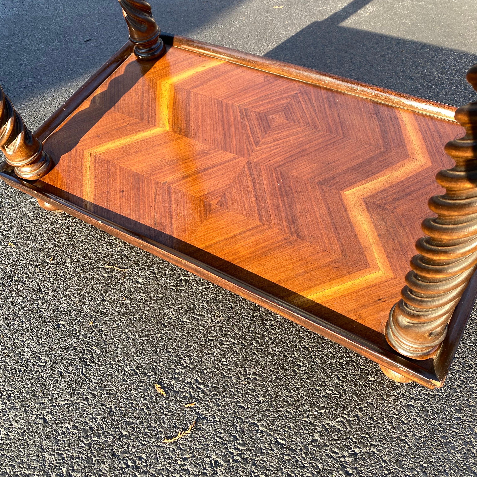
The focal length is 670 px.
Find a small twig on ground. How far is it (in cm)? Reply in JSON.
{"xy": [114, 267], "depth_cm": 102.9}
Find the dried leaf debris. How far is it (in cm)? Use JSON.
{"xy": [180, 434], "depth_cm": 87.4}
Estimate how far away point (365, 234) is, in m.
0.911
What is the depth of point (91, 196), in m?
0.989
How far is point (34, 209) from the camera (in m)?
1.120
